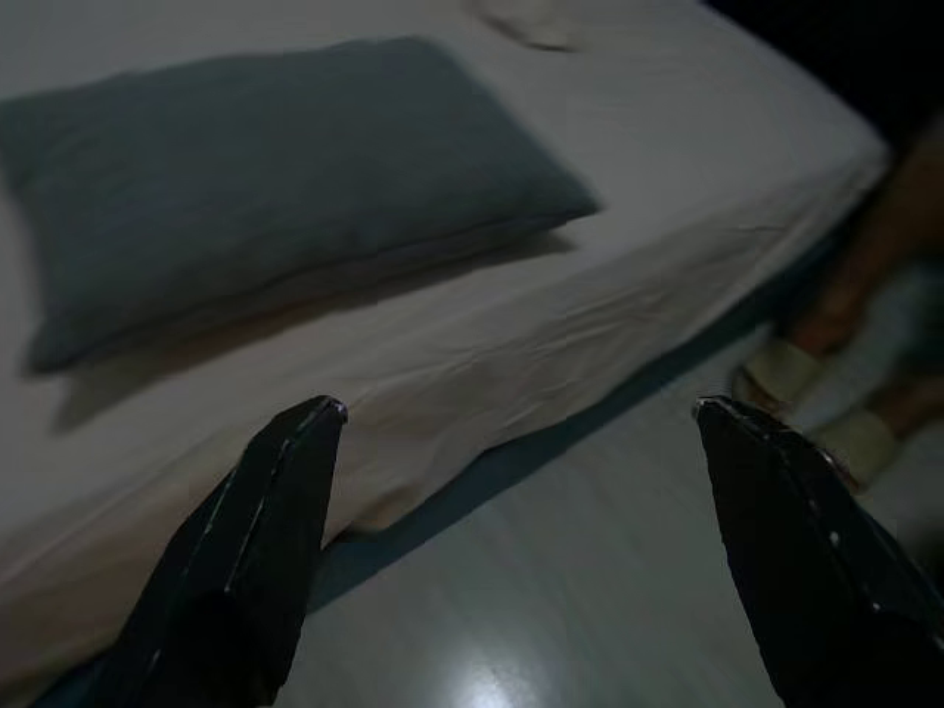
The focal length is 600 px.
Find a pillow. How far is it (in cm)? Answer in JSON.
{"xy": [264, 161], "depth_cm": 43.1}
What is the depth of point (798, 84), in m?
0.888
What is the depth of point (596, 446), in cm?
99.6
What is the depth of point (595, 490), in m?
0.945
